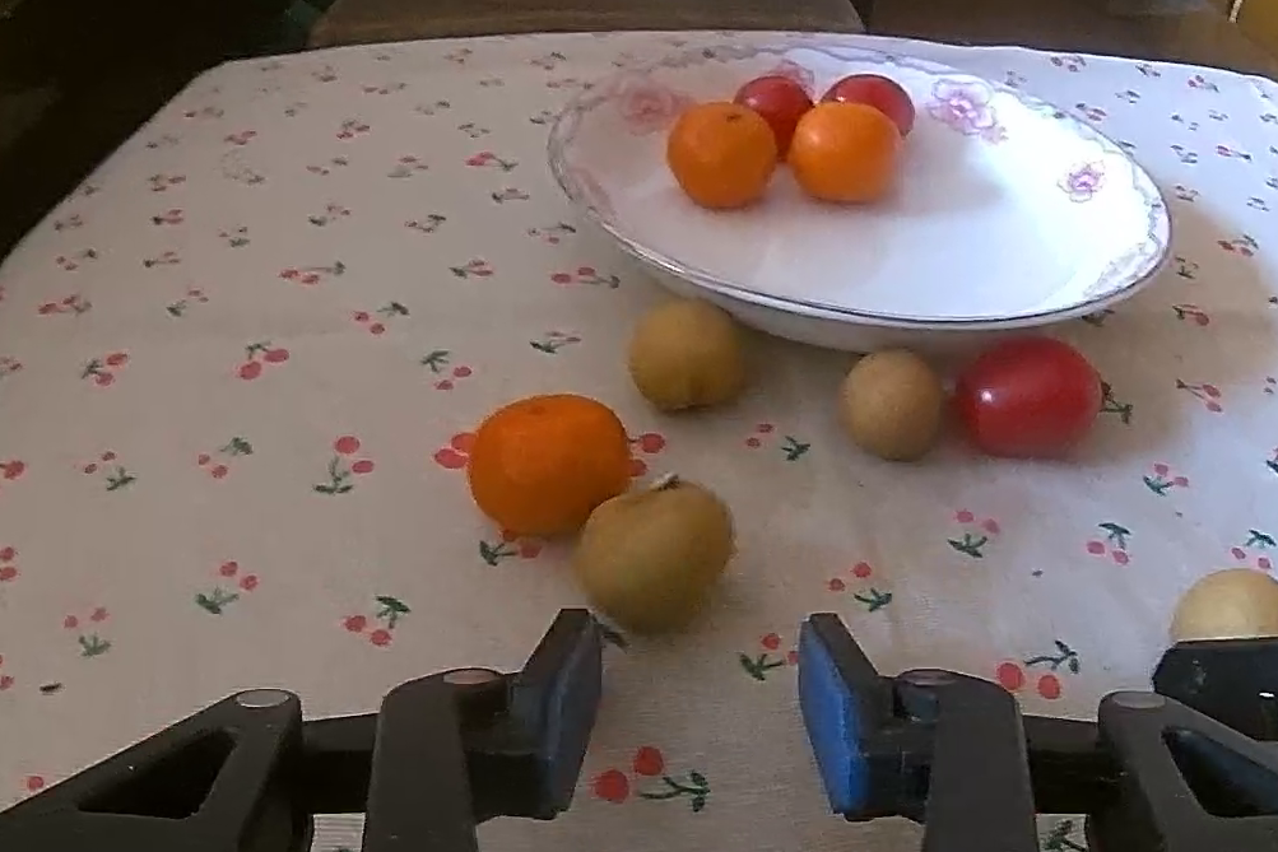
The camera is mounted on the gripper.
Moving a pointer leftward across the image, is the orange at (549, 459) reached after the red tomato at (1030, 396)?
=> Yes.
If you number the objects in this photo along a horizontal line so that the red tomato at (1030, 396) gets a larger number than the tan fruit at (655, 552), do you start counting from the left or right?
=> Left.
